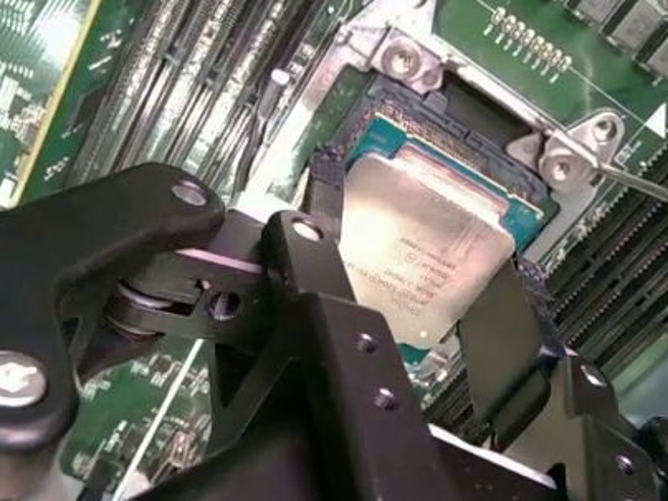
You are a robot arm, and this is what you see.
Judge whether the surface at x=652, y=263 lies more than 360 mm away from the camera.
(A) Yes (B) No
(B)
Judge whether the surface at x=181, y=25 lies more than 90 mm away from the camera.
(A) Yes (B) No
(A)
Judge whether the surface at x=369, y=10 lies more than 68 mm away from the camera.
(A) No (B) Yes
(B)
